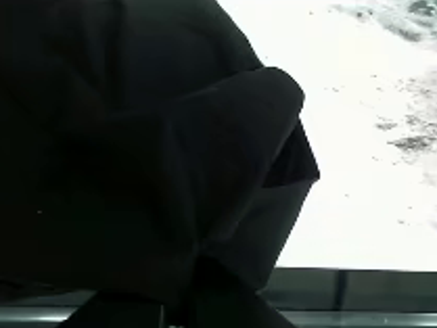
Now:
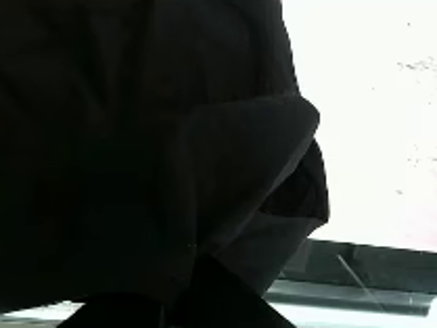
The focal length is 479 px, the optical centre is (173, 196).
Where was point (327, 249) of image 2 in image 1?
[298, 274]
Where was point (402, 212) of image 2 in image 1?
[360, 232]
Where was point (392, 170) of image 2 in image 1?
[343, 194]
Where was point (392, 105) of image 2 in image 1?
[332, 137]
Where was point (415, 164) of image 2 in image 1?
[362, 187]
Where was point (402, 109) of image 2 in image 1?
[342, 140]
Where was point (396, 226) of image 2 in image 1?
[357, 247]
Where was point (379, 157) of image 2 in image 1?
[330, 184]
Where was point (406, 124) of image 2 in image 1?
[348, 153]
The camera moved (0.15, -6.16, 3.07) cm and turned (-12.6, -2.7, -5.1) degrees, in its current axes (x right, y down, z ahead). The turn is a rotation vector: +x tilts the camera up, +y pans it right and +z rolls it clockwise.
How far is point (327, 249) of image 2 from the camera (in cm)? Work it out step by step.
Match in image 1: (298, 274)
Lens distortion: small
With the camera's turn undone = (298, 274) rotated by (12.6, 2.7, 5.1) degrees = (318, 180)
Shift in y = 180 - 249 = -69 px
Pixels from centre = 180 - 196 = -16 px
Depth = (focal length * move down - pixels from centre * move ahead) / shift = (479 * (-6.16) - (-16) * 3.07) / (-69) = (-2950.64 - (-49.12)) / (-69) = -2901.52 / (-69) = 42.1 cm
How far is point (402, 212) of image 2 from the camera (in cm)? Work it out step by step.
Match in image 1: (360, 232)
Lens distortion: small
With the camera's turn undone = (360, 232) rotated by (12.6, 2.7, 5.1) degrees = (388, 144)
Shift in y = 144 - 212 = -68 px
Pixels from centre = 144 - 196 = -52 px
Depth = (focal length * move down - pixels from centre * move ahead) / shift = (479 * (-6.16) - (-52) * 3.07) / (-68) = (-2950.64 - (-159.64)) / (-68) = -2791 / (-68) = 41.0 cm
